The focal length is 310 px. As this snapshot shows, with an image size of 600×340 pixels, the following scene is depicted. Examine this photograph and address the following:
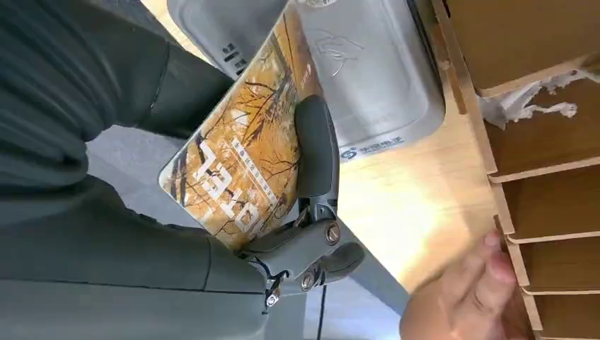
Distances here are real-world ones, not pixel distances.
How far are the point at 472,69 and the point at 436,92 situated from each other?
4.7 cm

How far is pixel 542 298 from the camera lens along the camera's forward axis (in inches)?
5.16

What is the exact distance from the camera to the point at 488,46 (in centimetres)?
10.0

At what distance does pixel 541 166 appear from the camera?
90 millimetres

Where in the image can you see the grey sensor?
(368, 78)

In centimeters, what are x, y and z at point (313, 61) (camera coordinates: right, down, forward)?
(0.6, -4.9, 13.7)

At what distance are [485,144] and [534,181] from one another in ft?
0.14

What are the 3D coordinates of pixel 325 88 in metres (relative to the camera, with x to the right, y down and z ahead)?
(0.012, -0.040, 0.147)

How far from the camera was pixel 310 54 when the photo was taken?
0.439 feet

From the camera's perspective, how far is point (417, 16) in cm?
12.8

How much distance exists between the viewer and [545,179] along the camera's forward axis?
11.5cm

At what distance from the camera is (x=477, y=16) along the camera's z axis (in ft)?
0.37

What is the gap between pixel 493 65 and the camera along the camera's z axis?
0.309 ft
